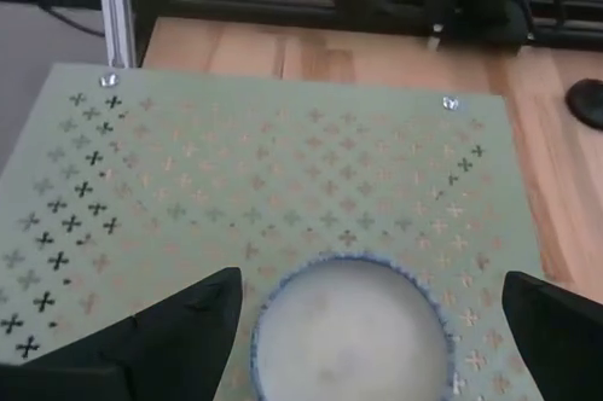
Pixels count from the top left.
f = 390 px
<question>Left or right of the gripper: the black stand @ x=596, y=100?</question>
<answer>Right</answer>
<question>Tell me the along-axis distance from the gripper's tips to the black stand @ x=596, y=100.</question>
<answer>~340 millimeters</answer>
